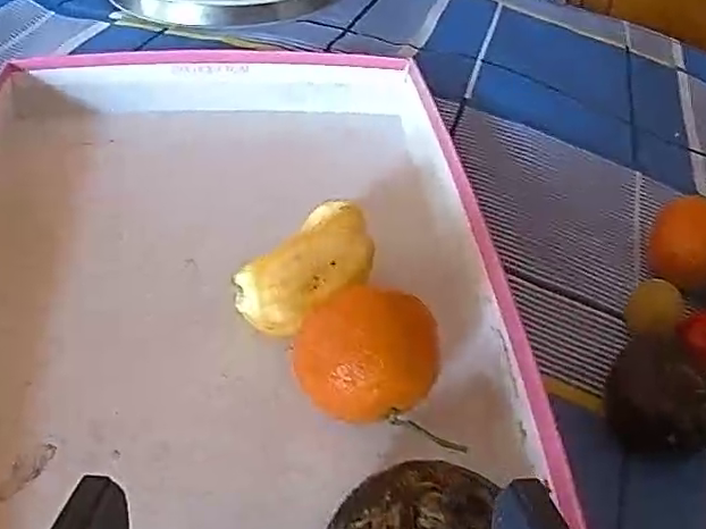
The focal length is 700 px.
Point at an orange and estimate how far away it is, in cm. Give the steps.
Position in the image: (367, 350)
Edges: (292, 353), (438, 353)
Size in pixels = 438 - 292 = 146 px
Real size ~ 3.9 cm
Distance from the camera = focal length * real size / size in pixels = 700 * 3.9 / 146 = 18.7 cm
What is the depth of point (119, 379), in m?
0.206
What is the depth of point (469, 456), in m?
0.196
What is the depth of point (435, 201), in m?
0.258
